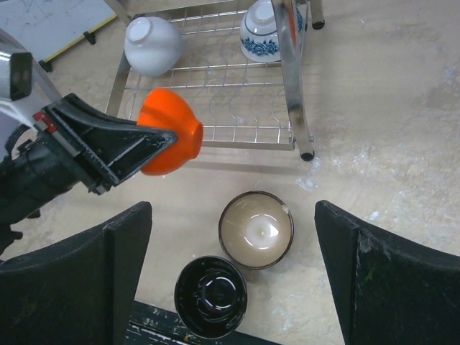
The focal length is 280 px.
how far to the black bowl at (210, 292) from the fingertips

0.341 metres.

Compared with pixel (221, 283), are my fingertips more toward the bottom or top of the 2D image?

Top.

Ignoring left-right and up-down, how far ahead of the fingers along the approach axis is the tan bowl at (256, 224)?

0.144 metres.

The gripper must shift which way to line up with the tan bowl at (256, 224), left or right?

Right.

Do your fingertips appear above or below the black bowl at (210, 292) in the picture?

Above.

